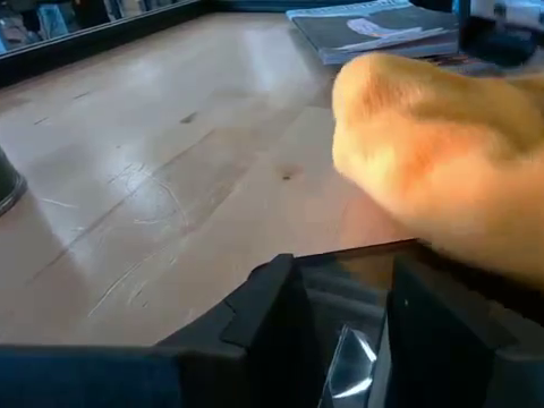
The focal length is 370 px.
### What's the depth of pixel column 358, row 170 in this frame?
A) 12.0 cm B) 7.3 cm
A

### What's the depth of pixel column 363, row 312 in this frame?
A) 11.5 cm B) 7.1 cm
A

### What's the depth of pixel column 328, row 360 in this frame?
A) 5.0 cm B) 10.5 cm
B

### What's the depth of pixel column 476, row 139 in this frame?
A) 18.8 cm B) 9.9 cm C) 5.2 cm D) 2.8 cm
B

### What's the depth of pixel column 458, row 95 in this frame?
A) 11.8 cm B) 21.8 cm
A

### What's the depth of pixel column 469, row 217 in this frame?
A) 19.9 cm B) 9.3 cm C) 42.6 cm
B

